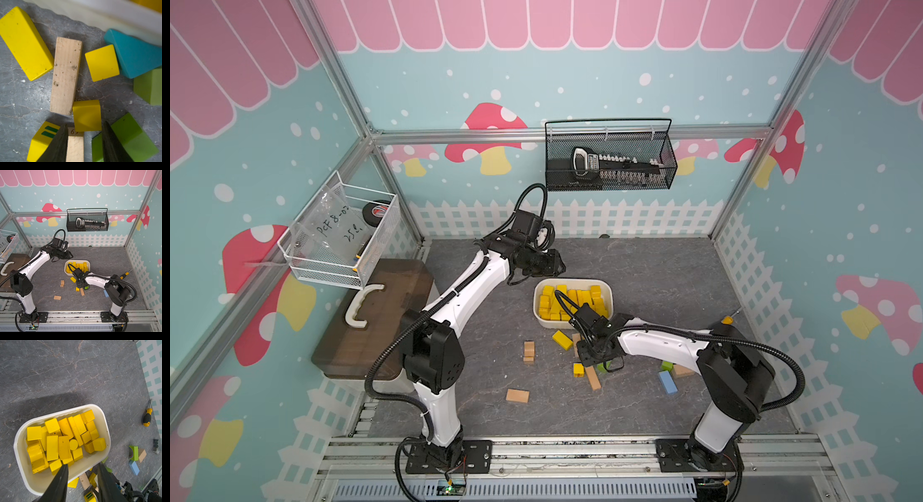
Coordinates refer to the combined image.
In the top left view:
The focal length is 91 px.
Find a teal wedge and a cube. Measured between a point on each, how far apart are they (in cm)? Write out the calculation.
Teal wedge: at (137, 56), depth ≈ 7.1 cm
Cube: at (102, 63), depth ≈ 7.8 cm
Difference in the image plane ≈ 2.6 cm
Depth difference = 7.8 − 7.1 = 0.7 cm
Total distance = √(difference in the image plane² + depth difference²) = √(2.6² + 0.7²) = 2.7 cm
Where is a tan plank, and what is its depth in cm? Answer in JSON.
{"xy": [65, 75], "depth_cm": 9.4}
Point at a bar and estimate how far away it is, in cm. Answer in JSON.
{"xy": [23, 43], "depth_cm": 8.9}
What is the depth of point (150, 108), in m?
0.111
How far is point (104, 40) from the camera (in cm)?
9.8
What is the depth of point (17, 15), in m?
0.085
